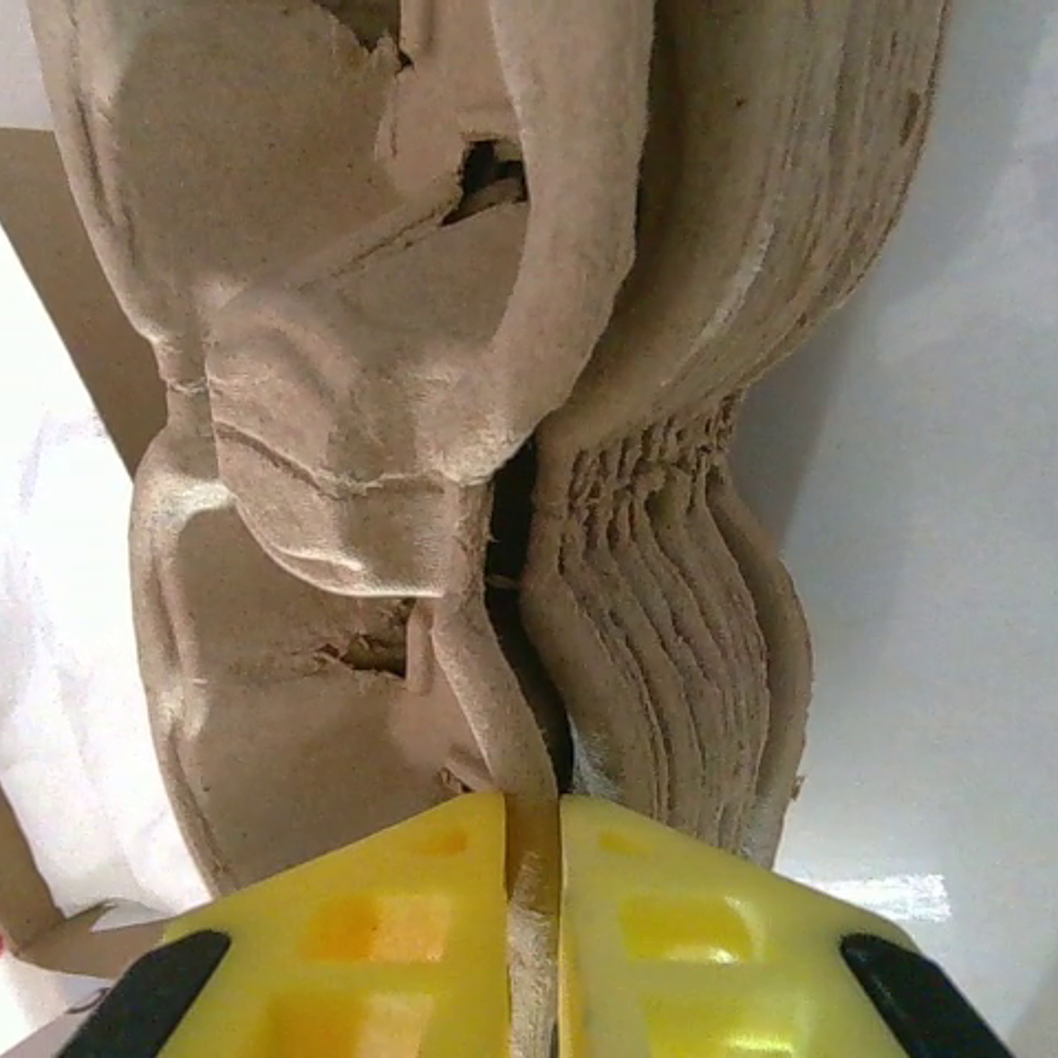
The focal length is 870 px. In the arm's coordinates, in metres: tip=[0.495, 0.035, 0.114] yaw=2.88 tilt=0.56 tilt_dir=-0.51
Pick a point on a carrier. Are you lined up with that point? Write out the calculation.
Carrier: at (375, 441)
Spot straight below the gripper: (585, 786)
Error right in the picture ≈ -0.022 m
Error up in the picture ≈ 0.042 m
Picture right, in the arm's axes = (cos(yaw), sin(yaw)) = (cos(2.88), sin(2.88)) = (-0.966, 0.259)
Picture up, in the arm's axes = (-sin(yaw), cos(yaw)) = (-0.259, -0.966)
Move = error right × picture right + error up × picture up = -0.022 × (-0.966, 0.259) + 0.042 × (-0.259, -0.966) = (0.010, -0.046) m
Goal = tip + move = (0.495, 0.035) + (0.010, -0.046) = (0.505, -0.011) m
Distance to move = √(0.010² + (-0.046)²) = 0.047 m
Lined up (within 0.02 m)? 0.047 ≥ 0.02, so no
